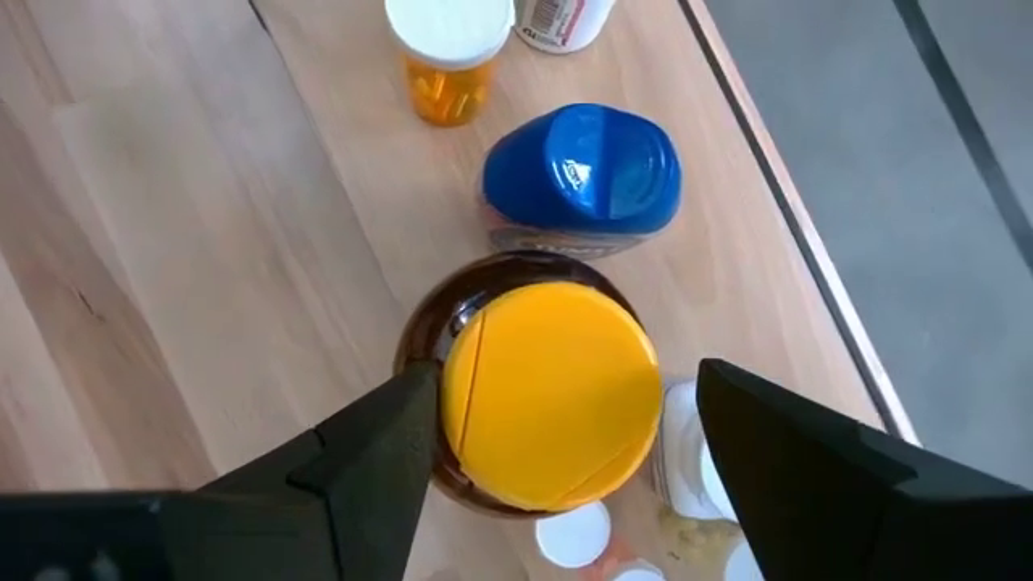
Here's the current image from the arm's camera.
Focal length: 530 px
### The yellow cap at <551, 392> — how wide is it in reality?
0.041 m

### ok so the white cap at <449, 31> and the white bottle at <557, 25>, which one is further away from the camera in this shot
The white bottle.

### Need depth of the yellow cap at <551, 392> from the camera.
Roughly 0.097 m from the viewpoint.

